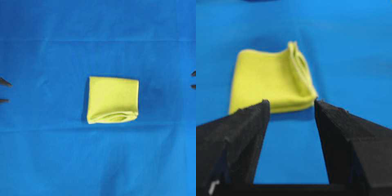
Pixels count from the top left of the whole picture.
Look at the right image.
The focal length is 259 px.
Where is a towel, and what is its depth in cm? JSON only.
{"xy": [270, 81], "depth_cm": 43.9}
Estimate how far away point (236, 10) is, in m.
0.615
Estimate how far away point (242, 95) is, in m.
0.420
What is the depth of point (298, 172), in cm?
35.2
